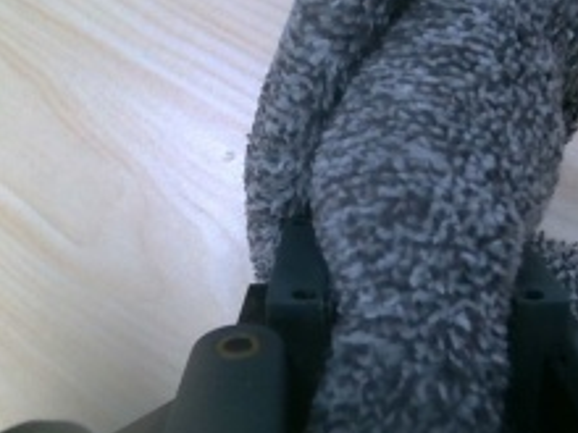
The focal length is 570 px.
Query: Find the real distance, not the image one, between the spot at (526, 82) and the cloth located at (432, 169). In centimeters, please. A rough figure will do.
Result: 2 centimeters.
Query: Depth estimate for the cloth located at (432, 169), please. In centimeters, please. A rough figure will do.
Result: 7 centimeters.
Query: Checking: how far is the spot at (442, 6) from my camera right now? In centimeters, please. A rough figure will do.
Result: 8 centimeters.
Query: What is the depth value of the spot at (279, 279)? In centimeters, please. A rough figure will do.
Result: 8 centimeters.
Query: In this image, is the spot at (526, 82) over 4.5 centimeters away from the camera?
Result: Yes.
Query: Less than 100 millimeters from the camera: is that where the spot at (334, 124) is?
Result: Yes.
